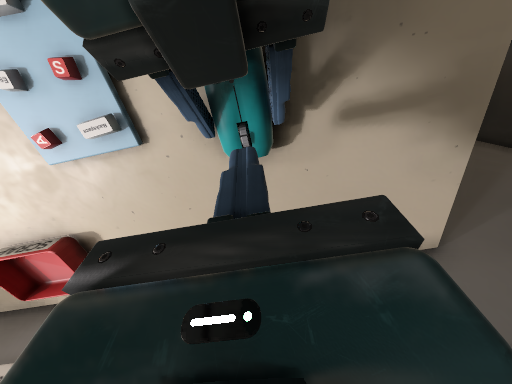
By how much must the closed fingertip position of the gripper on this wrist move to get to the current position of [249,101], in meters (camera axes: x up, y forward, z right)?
(0.051, 0.009, 0.003)

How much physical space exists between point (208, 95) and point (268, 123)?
0.190 feet

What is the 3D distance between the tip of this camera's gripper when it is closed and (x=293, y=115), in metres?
0.090

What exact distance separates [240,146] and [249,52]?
7.6cm

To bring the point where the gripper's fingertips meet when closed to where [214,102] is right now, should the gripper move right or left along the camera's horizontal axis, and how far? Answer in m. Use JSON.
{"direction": "left", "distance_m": 0.027}

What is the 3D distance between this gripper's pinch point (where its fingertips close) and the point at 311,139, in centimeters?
10.1

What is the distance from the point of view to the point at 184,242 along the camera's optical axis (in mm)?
65

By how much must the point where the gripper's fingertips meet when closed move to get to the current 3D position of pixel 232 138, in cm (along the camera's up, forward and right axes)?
(2.5, 3.0, -1.4)

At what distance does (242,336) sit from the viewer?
0.040m

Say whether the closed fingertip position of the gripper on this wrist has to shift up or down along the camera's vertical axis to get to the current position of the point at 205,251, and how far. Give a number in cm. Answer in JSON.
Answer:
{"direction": "down", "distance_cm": 4.6}

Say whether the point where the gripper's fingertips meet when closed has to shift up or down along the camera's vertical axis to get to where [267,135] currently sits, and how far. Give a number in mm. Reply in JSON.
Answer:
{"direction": "up", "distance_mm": 29}

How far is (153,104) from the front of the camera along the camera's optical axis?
0.635 feet

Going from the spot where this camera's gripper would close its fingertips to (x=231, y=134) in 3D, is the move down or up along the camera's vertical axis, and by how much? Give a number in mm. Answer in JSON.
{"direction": "up", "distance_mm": 28}

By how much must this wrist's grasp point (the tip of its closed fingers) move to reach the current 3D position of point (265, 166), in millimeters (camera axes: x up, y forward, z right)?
(5, 77, 20)

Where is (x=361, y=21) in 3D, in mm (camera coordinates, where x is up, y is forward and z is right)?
(151, 164, 93)

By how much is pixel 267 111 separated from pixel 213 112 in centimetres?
4.9

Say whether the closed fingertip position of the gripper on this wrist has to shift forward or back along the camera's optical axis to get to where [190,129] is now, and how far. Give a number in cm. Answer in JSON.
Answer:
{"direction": "forward", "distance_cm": 5.6}

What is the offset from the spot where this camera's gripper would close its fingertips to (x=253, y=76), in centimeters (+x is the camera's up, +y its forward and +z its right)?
(6.7, 0.0, 0.7)

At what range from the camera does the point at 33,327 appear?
0.323 metres

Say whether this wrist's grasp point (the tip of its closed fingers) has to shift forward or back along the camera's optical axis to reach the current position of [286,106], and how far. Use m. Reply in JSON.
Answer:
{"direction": "forward", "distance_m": 0.046}
